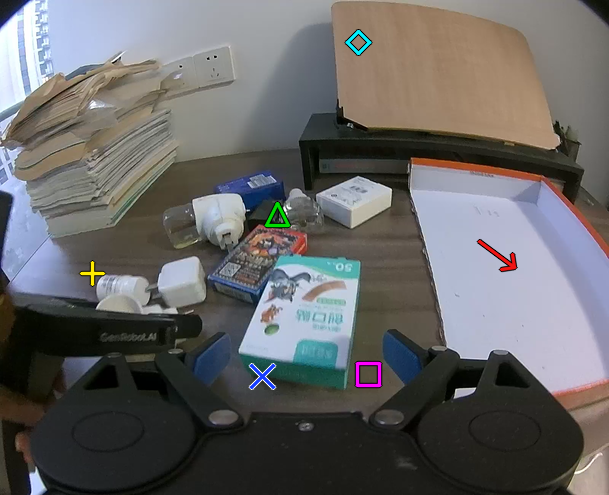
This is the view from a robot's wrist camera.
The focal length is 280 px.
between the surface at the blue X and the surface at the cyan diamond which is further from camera The surface at the cyan diamond.
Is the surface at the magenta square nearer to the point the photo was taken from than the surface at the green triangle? Yes.
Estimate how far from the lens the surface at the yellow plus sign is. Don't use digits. Thirty centimetres.
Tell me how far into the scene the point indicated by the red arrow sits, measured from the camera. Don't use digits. Twenty-four centimetres.
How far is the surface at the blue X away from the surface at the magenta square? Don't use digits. Seven centimetres.
